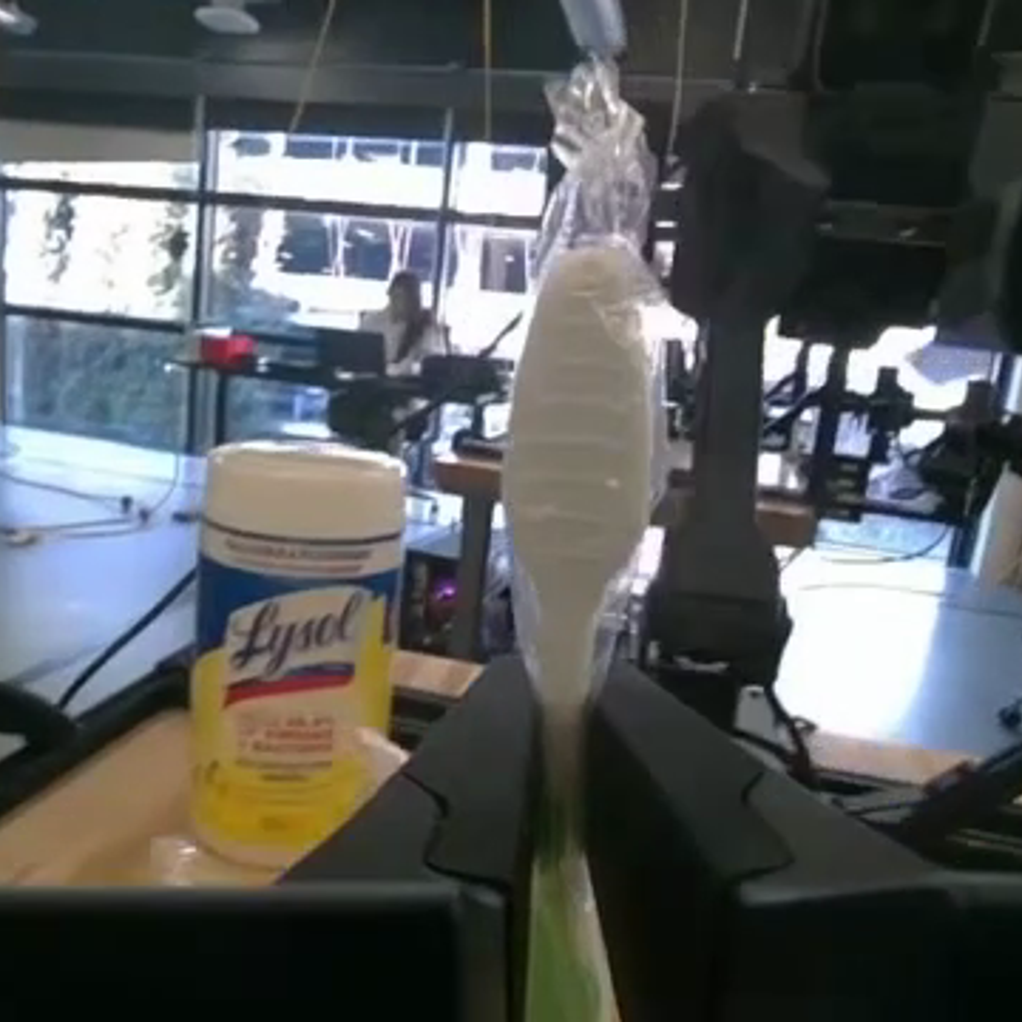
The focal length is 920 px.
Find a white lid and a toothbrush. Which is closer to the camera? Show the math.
White lid: pixel (302, 492), depth ~ 44.3 cm
Toothbrush: pixel (577, 455), depth ~ 9.0 cm
Comparison: 9.0 < 44.3
Closer: toothbrush
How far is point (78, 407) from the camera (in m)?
5.178
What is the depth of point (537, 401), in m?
0.090
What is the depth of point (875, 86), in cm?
26.8
